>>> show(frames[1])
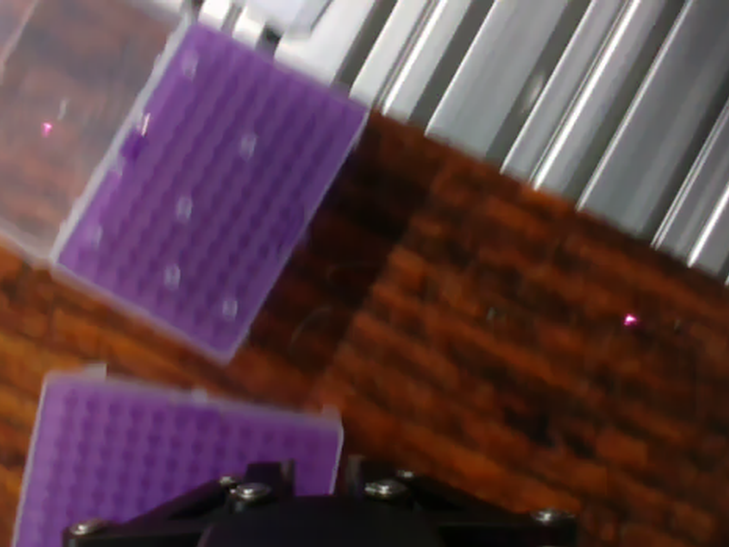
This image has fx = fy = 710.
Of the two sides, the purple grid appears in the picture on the left.
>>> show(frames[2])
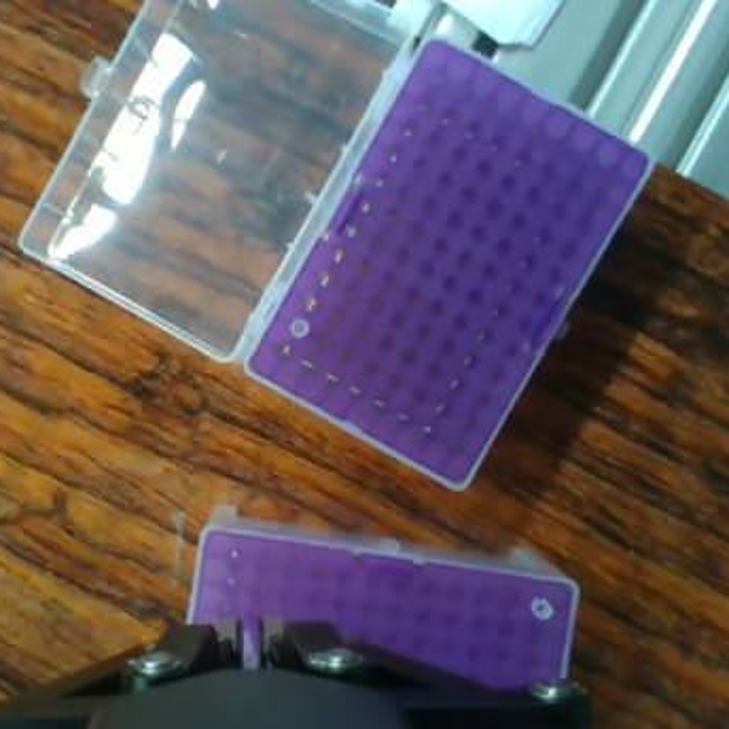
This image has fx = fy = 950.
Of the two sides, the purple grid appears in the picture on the right.
